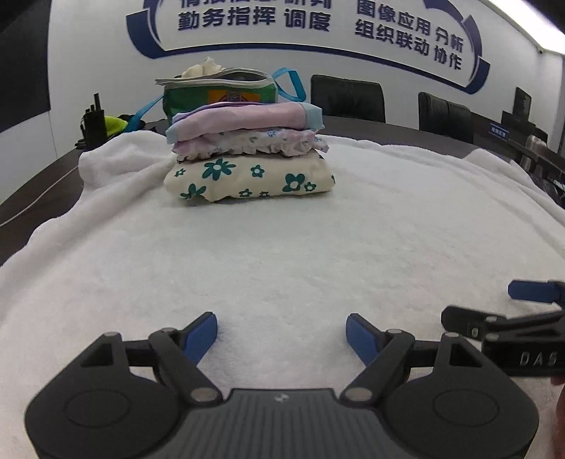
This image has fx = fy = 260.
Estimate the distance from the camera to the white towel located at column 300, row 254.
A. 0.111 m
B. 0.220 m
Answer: B
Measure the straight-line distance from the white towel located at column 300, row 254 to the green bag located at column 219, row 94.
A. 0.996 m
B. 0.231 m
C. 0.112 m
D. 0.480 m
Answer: D
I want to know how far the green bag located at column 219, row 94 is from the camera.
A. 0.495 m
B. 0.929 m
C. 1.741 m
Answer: A
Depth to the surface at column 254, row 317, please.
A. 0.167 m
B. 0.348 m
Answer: A
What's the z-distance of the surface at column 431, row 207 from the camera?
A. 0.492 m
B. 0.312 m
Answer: B
